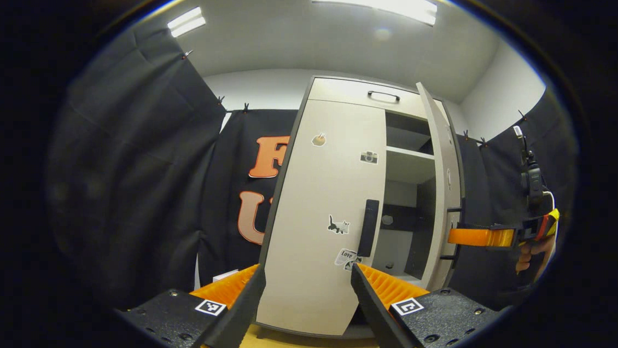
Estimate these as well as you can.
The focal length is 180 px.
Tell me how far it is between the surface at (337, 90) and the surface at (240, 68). approx. 2359 mm
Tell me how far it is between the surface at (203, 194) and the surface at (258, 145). approx. 488 mm
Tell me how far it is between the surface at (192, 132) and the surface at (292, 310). approx. 1030 mm
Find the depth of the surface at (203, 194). approx. 910 mm
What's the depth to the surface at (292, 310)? approx. 314 mm
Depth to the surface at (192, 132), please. approx. 807 mm
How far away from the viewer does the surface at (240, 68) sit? approx. 2023 mm
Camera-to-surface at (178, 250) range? approx. 678 mm
